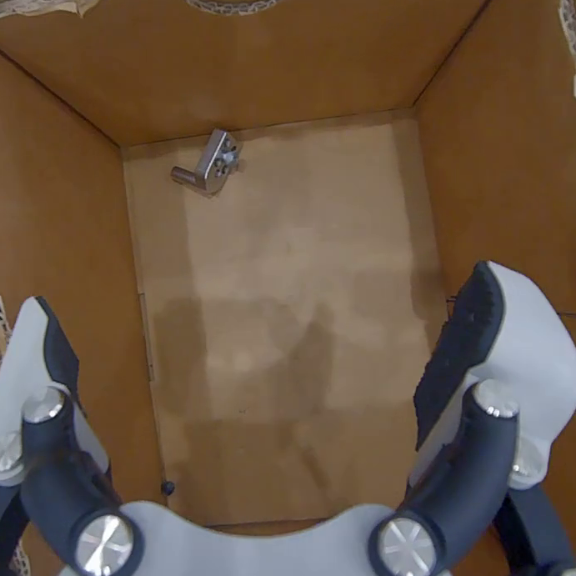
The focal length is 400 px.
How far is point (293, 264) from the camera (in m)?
0.285
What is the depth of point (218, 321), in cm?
28.8
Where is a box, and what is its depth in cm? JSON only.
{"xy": [443, 73], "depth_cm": 22.9}
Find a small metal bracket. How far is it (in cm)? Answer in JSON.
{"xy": [221, 156], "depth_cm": 26.9}
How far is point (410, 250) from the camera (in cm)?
28.1
